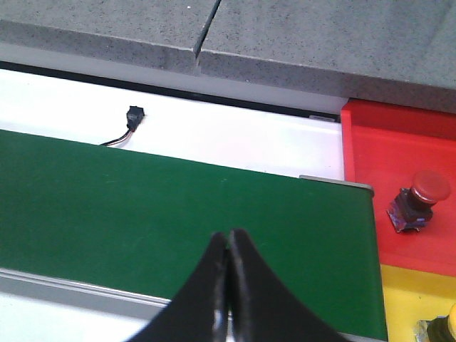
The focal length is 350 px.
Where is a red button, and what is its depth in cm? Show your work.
Location: (431, 188)
Opposite edges: (427, 202), (435, 172)
Span in pixels = √((435 - 427)² + (202 - 172)²) = 31 px
Physical span ≈ 3.4 cm
Depth = focal length × physical span / span in pixels = 350 × 3.4 / 31 = 38.4 cm
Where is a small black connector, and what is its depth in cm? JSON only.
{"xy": [135, 114], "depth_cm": 50.5}
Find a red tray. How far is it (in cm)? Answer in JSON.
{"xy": [392, 142], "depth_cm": 51.3}
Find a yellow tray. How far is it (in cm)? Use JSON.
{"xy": [417, 295], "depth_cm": 36.8}
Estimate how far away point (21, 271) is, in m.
0.298
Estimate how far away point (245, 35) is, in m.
0.500
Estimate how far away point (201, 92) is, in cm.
54.6
